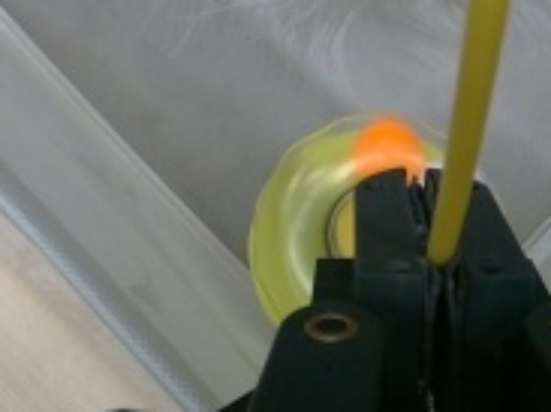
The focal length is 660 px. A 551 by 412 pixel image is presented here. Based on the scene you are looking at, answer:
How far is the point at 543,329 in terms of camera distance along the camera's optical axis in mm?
70

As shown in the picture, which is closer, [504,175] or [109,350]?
[504,175]

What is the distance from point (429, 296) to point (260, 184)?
23.7cm

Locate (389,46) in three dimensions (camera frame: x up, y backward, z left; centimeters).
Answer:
(7.9, -31.6, -5.7)

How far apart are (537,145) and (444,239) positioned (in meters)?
0.246

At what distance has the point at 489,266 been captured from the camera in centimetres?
8.1

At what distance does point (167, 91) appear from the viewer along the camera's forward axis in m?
0.327

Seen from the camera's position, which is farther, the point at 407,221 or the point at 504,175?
the point at 504,175

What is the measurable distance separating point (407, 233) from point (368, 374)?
32 mm

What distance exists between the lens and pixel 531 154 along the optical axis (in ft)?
1.005

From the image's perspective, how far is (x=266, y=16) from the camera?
1.060 ft

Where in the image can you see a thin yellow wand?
(483, 49)

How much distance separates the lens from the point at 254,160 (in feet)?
1.056

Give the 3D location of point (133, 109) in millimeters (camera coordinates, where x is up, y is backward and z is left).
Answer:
(47, -329, 67)

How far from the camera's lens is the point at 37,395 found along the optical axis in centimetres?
33.5

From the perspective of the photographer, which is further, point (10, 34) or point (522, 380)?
point (10, 34)

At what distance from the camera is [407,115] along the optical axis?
0.314m
